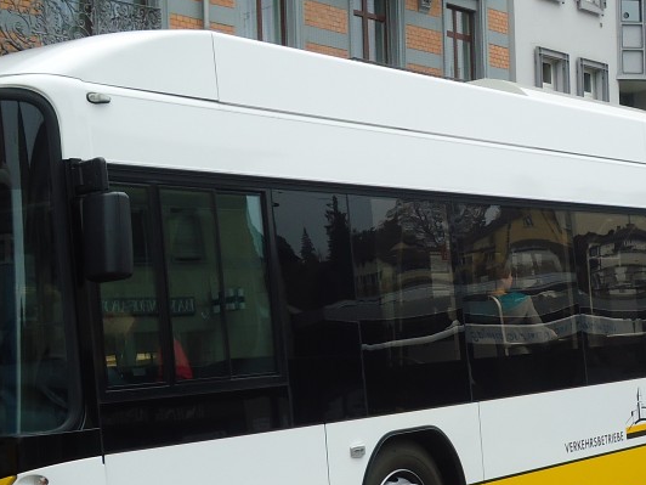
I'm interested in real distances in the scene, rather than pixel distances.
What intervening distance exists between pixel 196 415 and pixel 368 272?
1.70 meters

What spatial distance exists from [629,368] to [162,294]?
5.07 m

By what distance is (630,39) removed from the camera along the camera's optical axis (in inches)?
1275

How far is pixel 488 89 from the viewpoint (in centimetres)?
983

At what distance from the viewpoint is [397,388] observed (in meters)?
8.17

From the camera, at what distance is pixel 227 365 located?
703 cm

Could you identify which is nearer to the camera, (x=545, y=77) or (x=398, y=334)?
(x=398, y=334)

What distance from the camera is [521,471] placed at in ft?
30.1

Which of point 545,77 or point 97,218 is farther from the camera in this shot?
point 545,77

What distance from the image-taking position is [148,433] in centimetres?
651

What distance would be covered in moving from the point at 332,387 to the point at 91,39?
2241 mm

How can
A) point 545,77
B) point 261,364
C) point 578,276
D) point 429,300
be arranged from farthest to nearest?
point 545,77 > point 578,276 > point 429,300 > point 261,364

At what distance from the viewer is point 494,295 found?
9189mm

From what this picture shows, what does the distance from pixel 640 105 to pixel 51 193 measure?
2916 centimetres

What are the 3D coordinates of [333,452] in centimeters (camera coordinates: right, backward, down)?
(6, -761, 114)

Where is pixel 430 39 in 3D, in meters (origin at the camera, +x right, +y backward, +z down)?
(1.93, -25.58, -3.63)

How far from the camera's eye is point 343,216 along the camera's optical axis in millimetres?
7997

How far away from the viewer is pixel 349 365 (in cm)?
783

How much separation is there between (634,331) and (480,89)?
2.49 m

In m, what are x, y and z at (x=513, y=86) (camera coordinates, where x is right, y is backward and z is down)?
(1.42, -10.57, -1.15)

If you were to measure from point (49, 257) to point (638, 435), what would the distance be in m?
5.90

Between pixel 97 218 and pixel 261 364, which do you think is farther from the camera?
pixel 261 364

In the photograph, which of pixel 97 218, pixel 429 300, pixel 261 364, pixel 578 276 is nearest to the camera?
pixel 97 218
